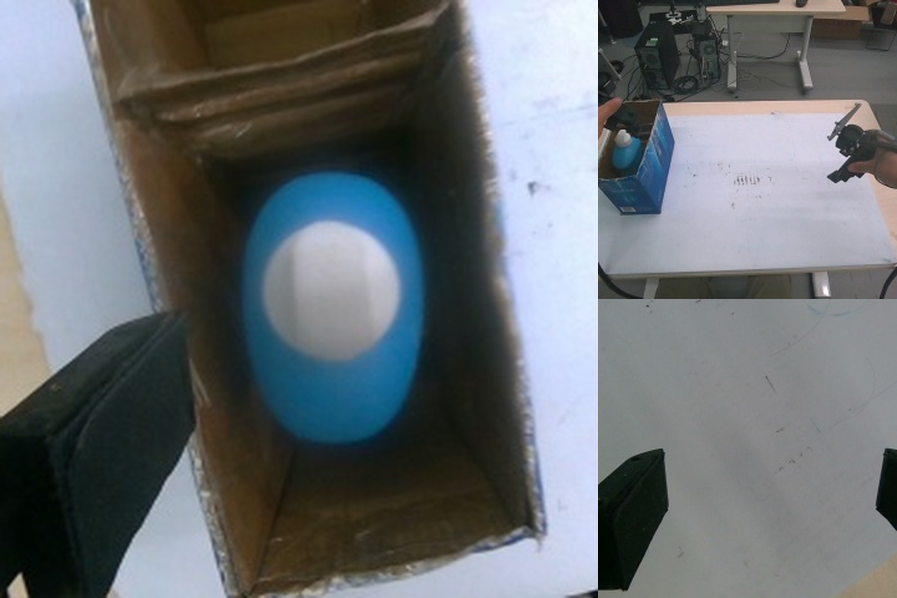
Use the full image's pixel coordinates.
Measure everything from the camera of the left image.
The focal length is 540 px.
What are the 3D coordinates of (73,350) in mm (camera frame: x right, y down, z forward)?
(-135, 31, 345)

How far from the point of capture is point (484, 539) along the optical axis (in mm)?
159

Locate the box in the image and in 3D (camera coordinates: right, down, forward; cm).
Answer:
(335, 499), at (1.5, 8.2, 22.2)

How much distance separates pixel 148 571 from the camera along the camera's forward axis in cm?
34.2

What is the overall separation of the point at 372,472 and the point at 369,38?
173 millimetres

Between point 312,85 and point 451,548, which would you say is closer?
point 451,548

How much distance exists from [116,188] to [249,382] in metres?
0.17

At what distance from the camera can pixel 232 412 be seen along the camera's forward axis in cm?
19.7

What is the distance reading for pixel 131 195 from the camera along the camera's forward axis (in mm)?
159

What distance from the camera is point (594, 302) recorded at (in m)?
0.31

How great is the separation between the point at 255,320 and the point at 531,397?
0.793 ft

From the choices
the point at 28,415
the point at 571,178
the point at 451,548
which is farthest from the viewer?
the point at 571,178

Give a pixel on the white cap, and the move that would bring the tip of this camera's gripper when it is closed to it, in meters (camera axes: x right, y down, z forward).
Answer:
[333, 289], offset (-0.015, -0.010, 0.012)

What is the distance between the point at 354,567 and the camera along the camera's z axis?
0.17m

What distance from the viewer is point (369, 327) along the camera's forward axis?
127 millimetres

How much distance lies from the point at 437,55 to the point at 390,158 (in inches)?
5.12

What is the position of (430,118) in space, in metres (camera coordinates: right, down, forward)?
(0.050, -0.069, 0.201)

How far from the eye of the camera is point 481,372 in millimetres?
181

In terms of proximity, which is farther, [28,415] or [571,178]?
[571,178]
